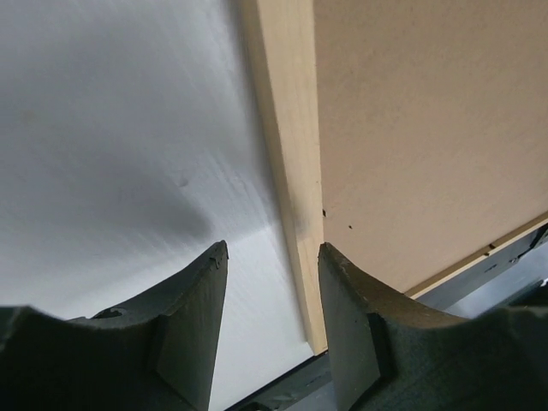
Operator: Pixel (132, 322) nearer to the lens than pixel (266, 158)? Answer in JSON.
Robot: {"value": true}
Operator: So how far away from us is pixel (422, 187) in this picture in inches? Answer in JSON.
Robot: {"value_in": 8.0}
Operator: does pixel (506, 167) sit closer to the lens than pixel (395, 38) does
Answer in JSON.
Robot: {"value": false}
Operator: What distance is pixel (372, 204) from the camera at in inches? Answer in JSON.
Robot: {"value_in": 7.5}
